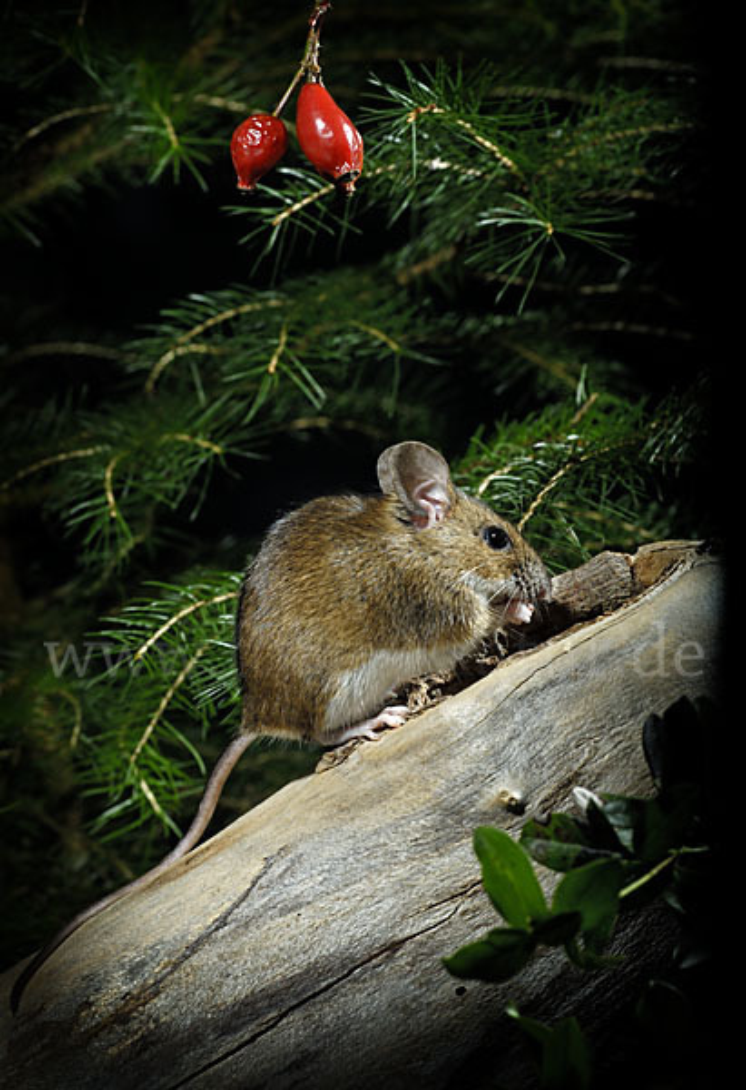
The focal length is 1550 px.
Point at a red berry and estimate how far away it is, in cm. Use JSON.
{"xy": [329, 137], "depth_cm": 31.1}
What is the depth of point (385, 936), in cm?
31.9
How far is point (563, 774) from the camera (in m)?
0.317
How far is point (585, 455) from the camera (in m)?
0.393
